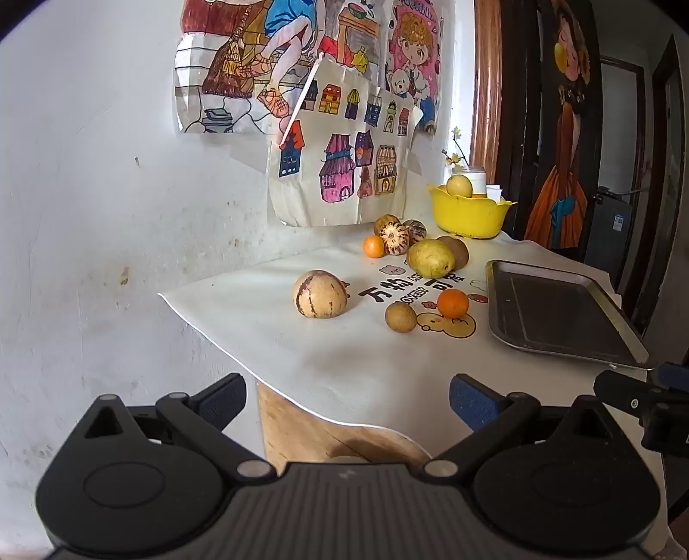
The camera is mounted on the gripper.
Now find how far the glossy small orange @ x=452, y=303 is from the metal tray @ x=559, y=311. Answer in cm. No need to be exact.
17

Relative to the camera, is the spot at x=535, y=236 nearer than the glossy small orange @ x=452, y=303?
No

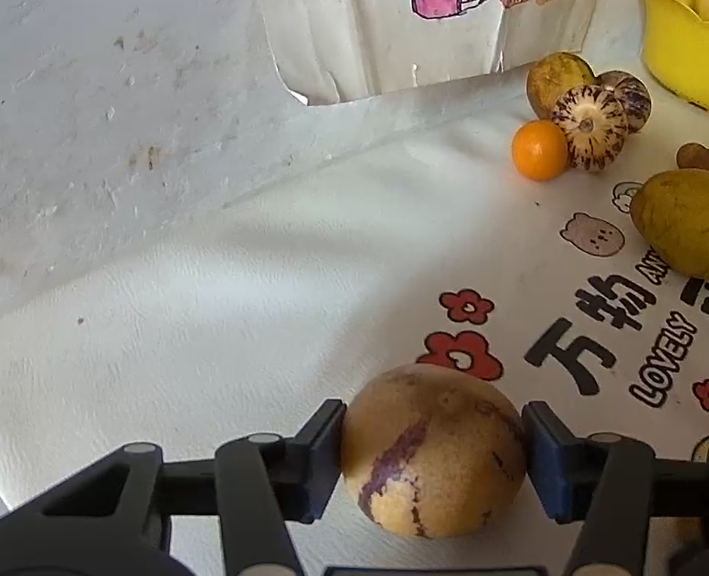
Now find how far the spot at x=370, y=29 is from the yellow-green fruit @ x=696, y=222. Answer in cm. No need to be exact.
18

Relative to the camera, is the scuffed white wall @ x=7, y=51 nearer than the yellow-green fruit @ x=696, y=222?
Yes

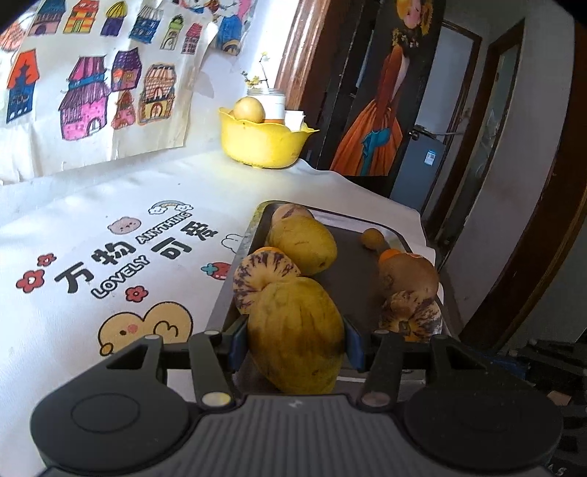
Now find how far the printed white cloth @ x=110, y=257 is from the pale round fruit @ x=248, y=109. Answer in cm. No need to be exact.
35

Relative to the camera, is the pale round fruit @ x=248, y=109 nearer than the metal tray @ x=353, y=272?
No

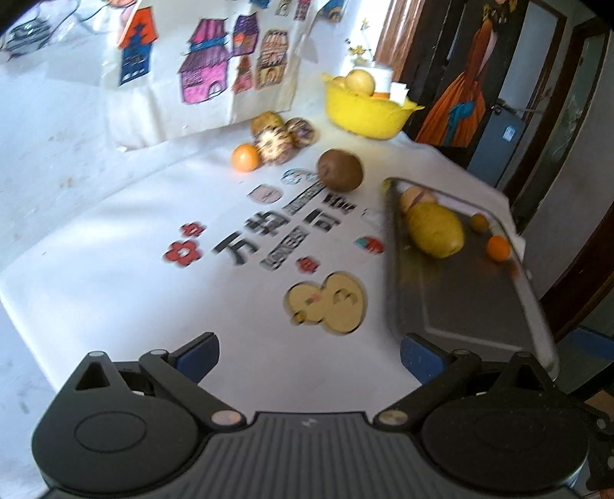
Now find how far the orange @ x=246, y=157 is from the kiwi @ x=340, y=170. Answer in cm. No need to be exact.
11

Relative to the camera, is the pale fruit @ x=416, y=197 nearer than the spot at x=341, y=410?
No

